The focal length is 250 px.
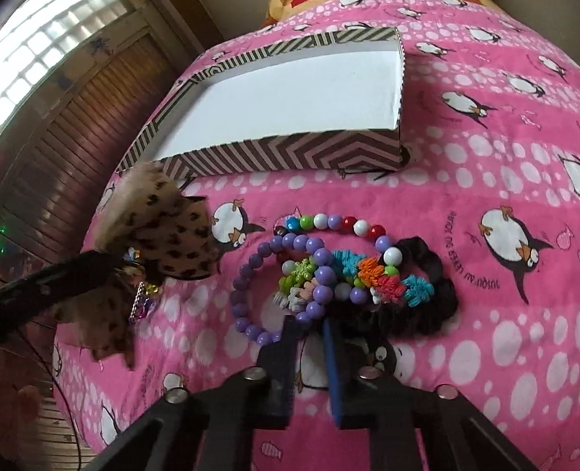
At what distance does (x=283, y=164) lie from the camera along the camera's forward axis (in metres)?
0.183

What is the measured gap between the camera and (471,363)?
8.8cm

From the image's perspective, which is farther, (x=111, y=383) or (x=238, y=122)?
(x=238, y=122)

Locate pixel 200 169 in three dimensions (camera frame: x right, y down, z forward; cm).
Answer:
(-8.2, -6.1, 21.7)

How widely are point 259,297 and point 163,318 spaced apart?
86 millimetres

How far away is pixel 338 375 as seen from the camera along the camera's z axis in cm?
7.4

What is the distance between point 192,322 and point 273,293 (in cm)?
6.5

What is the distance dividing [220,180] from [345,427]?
210 millimetres

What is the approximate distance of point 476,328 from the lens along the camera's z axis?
0.095 meters

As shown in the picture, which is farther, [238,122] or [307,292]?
[238,122]

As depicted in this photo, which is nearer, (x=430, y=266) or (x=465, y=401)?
(x=465, y=401)

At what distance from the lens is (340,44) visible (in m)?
0.259

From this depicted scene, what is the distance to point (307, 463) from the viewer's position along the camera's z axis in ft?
0.299

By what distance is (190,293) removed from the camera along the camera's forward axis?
0.173m

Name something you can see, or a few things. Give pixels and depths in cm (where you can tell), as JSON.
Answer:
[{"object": "pink penguin-print blanket", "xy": [487, 172], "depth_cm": 13.0}, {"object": "multicoloured bead bracelet", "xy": [335, 222]}, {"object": "black scrunchie", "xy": [434, 292], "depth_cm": 10.6}, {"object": "purple bead bracelet", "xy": [260, 292]}]

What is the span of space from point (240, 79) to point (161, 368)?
38.0 cm

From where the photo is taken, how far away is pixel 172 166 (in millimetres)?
222

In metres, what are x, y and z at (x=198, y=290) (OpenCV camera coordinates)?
(-0.066, 0.038, 0.171)
